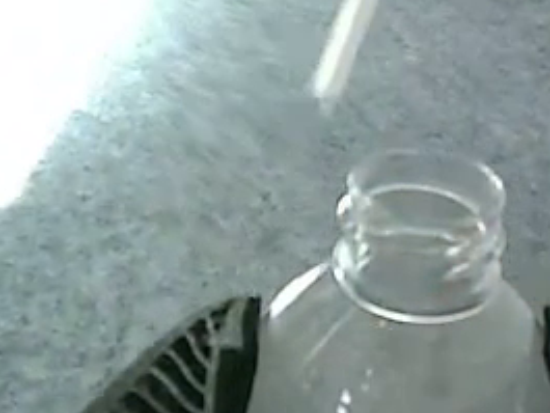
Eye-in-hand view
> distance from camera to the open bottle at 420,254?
11.8 centimetres
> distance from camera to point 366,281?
12.0 centimetres
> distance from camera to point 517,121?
36.5 centimetres
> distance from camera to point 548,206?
33.8 centimetres
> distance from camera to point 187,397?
11.1 centimetres
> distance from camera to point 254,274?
30.5 centimetres
